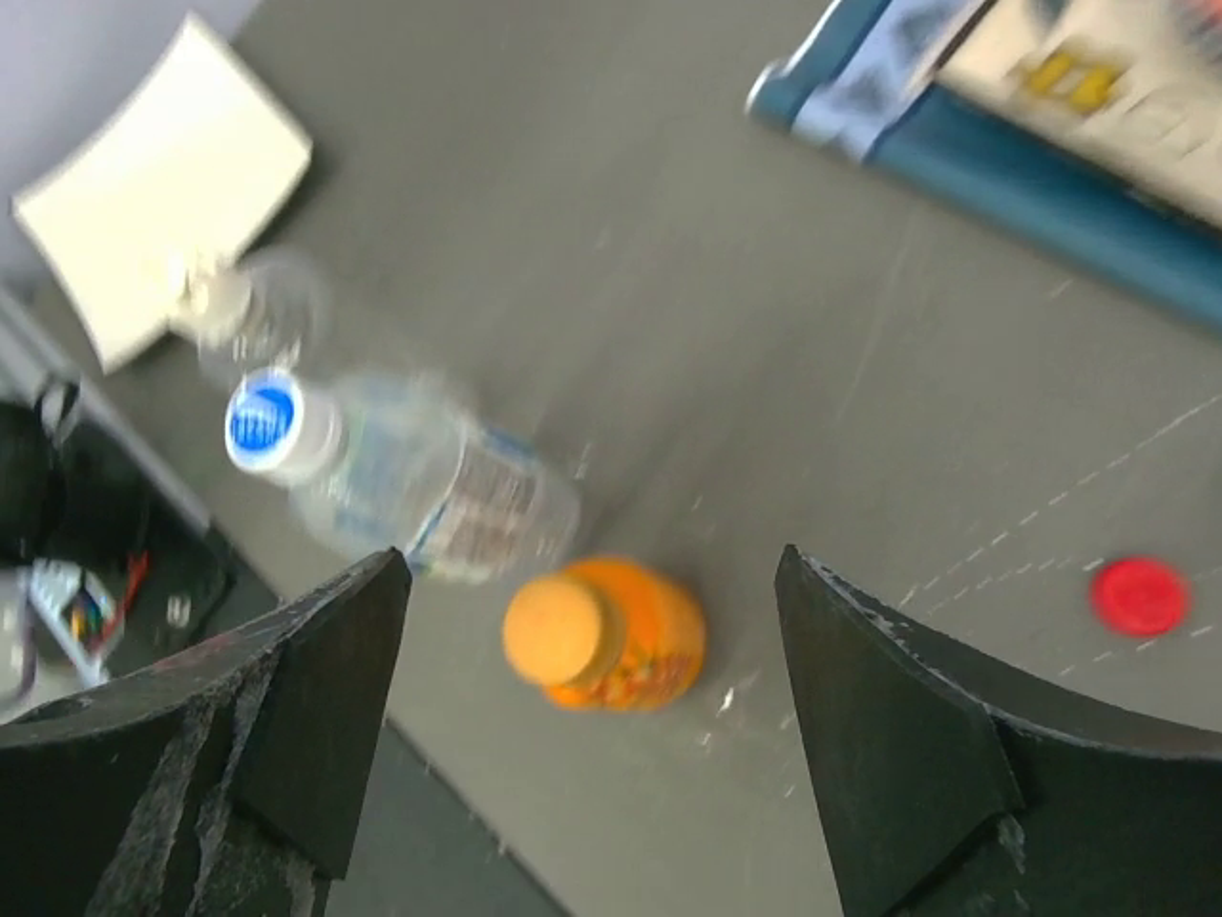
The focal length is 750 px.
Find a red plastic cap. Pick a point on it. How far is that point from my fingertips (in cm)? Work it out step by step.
Where the fingertips would meet: at (592, 566), depth ≈ 14.9 cm
Red plastic cap: at (1140, 595), depth ≈ 30.0 cm
Forward = object depth − fingertip depth = 30.0 − 14.9 = 15.1 cm
Right of the fingertips ≈ 21.9 cm
Down from the fingertips ≈ 3.3 cm
Straight-line distance = √(forward² + right² + down²) = √(15.1² + 21.9² + 3.3²) = 26.8 cm
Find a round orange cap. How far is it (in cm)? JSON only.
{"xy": [556, 631], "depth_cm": 26.1}
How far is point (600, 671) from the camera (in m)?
0.265
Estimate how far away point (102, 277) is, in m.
0.553
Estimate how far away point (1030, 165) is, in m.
0.360
